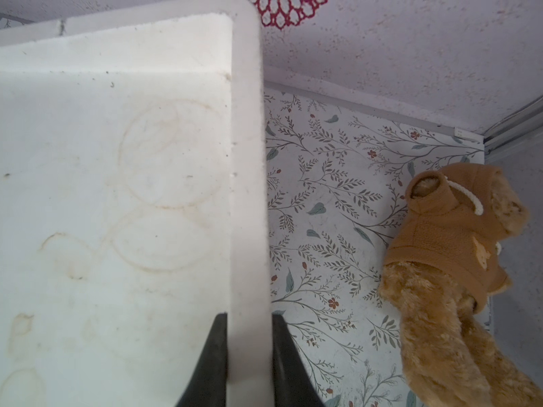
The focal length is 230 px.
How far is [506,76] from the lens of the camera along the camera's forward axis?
1.245ft

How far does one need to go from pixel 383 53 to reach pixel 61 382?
497 millimetres

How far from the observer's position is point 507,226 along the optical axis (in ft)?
1.010

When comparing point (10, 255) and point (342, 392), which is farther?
point (342, 392)

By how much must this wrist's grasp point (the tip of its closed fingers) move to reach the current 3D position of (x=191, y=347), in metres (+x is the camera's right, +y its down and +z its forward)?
(-0.027, 0.010, 0.002)

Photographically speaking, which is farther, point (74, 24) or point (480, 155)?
point (480, 155)

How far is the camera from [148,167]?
117 millimetres

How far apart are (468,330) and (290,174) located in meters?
0.288

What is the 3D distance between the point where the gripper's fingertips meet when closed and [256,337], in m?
0.026

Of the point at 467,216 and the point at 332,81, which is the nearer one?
the point at 467,216

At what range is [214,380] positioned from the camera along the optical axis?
5.5cm

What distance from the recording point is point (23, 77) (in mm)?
128

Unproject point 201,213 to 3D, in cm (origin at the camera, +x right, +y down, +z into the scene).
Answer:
(-3.6, 0.5, 11.3)

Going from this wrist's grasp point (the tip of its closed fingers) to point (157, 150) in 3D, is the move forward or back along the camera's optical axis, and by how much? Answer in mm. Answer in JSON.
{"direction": "forward", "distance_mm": 24}

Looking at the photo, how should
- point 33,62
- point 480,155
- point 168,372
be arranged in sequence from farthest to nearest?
point 480,155, point 33,62, point 168,372

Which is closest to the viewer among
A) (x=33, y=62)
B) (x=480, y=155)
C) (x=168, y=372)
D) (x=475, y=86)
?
(x=168, y=372)

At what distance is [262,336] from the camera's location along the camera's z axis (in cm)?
7.2

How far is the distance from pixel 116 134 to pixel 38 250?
0.067 m

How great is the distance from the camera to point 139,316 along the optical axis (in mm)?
99

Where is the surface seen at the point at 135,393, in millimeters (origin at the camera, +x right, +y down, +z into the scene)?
(-57, 74, 92)

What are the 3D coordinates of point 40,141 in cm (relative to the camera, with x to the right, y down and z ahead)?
(-13.2, -3.3, 11.7)

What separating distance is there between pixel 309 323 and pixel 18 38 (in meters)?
0.391

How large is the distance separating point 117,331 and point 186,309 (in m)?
0.031

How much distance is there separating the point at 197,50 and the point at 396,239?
0.322 meters

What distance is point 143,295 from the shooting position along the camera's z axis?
10.2cm

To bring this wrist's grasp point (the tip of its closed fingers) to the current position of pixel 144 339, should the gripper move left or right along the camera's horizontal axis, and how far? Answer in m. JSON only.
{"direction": "left", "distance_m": 0.048}

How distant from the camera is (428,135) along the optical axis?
1.473 feet
